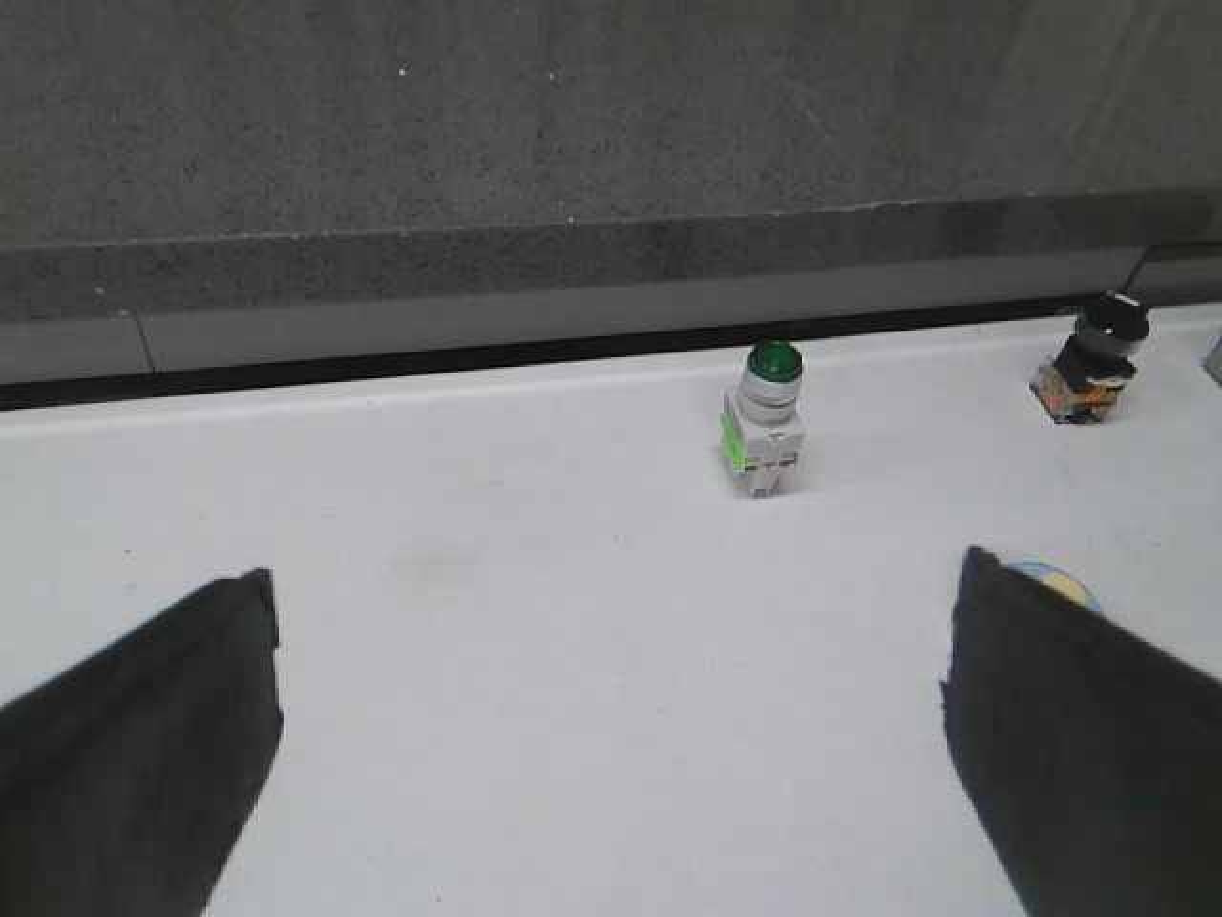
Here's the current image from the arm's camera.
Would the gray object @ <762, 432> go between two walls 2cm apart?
no
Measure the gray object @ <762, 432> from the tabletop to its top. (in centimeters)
8.1cm
